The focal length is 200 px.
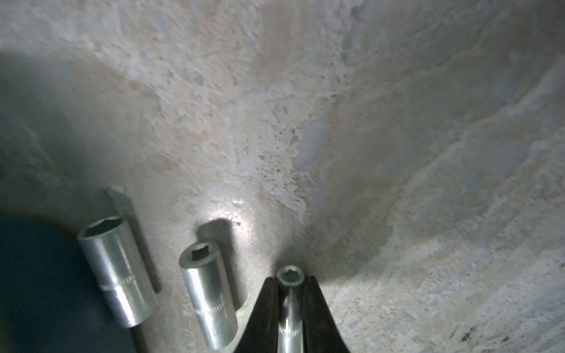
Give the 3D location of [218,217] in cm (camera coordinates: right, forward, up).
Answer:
(-3.0, 8.7, -1.8)

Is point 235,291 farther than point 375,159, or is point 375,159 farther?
point 235,291

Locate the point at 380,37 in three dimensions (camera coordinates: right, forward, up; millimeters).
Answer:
(30, 64, 41)

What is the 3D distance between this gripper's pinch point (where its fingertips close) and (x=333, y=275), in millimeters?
23

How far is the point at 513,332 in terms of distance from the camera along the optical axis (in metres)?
0.102

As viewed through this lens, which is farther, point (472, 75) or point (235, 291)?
point (235, 291)

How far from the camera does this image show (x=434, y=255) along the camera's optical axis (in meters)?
0.089

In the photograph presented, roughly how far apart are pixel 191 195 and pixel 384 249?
8.8 cm

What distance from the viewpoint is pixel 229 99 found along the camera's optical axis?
0.071 m

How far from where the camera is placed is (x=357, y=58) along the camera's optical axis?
0.066m

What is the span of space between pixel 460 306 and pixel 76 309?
0.171 m

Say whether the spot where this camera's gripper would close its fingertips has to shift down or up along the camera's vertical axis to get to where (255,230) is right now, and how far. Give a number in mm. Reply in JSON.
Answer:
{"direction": "up", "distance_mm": 27}

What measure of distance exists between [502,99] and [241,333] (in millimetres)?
153

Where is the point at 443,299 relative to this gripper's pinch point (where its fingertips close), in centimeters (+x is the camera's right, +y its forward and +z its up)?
(7.7, 0.2, -0.7)

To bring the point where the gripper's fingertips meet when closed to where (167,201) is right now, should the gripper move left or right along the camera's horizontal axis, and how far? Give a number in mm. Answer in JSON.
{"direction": "left", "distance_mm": 52}

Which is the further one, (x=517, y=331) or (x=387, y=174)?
(x=517, y=331)

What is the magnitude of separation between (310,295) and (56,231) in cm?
11.5

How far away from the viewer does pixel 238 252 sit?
3.66 inches

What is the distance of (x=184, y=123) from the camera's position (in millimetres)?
75

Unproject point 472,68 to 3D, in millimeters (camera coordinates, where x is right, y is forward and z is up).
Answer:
(62, 66, 33)

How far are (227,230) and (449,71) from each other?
0.101 meters

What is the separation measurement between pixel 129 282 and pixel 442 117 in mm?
140

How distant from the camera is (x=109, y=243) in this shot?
0.259 ft

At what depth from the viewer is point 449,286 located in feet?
0.310

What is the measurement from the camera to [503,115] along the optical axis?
70mm
